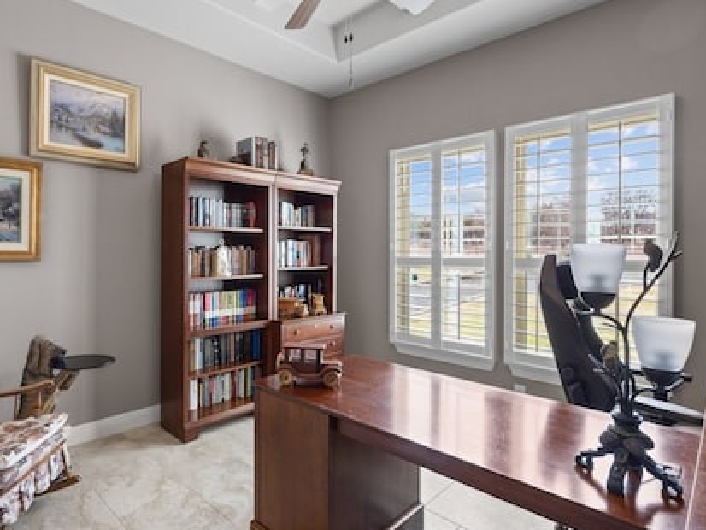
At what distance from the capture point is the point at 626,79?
3.04 metres

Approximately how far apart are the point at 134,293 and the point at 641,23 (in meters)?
3.75

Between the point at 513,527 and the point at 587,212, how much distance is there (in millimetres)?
1998

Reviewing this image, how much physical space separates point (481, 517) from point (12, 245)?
2.95 metres

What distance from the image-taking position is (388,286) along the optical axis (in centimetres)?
417

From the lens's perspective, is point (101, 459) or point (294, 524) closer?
point (294, 524)

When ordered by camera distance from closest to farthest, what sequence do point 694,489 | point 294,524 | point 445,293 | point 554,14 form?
point 694,489
point 294,524
point 554,14
point 445,293

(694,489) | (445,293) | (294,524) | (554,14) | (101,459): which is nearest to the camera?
(694,489)

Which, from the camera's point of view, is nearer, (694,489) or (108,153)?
(694,489)

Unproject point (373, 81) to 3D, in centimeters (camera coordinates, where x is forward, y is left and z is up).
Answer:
(419, -16, 176)

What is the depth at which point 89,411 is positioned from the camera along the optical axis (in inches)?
108

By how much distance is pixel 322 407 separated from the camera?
1533 millimetres

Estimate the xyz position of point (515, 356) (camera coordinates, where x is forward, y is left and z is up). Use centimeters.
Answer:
(347, -115, -67)

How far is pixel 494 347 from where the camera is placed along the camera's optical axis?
3570mm

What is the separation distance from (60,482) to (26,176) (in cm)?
177

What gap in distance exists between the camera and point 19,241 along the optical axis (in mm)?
2365

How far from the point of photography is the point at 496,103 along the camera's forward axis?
352 centimetres

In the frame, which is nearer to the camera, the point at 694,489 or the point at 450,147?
the point at 694,489

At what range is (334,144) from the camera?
458cm

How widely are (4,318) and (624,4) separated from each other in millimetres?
4317

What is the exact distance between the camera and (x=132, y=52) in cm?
290

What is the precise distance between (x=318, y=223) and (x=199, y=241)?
1.19m

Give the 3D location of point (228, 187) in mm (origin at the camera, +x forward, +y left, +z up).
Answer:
(3484, 1054, 649)
